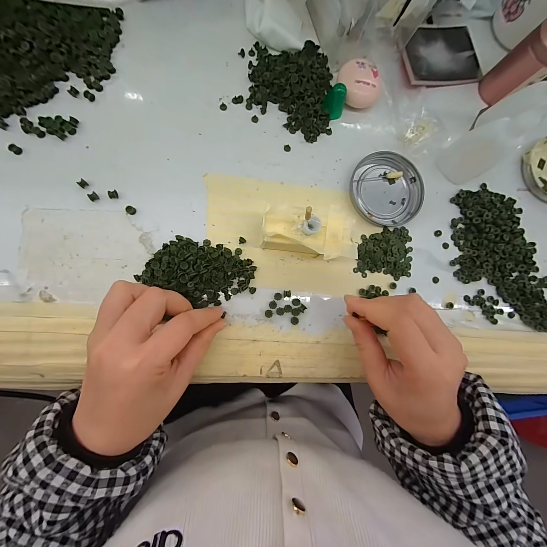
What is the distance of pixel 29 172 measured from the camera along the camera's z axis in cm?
23.1

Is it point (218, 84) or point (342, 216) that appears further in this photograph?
point (218, 84)

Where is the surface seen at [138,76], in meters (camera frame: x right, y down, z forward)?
(-0.137, -0.201, 0.253)

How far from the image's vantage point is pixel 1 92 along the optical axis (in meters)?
0.224

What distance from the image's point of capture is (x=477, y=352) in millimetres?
260

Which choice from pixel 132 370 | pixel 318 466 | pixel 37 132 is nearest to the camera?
pixel 132 370

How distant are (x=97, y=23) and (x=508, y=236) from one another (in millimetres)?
471

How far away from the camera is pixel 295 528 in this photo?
159 mm

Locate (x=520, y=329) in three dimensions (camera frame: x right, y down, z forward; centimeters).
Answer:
(26.7, 6.1, 26.8)

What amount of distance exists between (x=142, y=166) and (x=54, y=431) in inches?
8.93

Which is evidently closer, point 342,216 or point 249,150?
point 342,216

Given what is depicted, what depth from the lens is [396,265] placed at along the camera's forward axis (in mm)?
259

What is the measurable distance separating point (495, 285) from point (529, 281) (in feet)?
0.146

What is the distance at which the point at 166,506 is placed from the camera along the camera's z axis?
163 mm

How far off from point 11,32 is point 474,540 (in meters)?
0.619

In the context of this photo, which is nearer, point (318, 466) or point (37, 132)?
point (318, 466)

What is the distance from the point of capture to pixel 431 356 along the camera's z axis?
6.58 inches

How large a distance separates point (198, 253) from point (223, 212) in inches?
1.92

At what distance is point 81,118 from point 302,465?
37.2cm

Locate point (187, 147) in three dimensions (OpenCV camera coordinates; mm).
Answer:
(-86, -126, 250)

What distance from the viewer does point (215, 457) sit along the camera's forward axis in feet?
0.667

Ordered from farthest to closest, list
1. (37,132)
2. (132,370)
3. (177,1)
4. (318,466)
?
(177,1) → (37,132) → (318,466) → (132,370)

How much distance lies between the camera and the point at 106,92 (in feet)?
0.808
